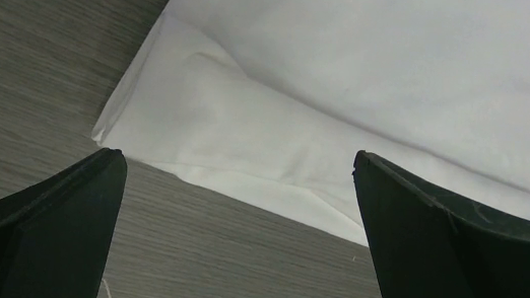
teleop check: sideways distance from claw to the white cloth at column 379, row 9?
77mm to the right

how far ahead along the gripper direction is the white cloth at column 379, row 9
103mm

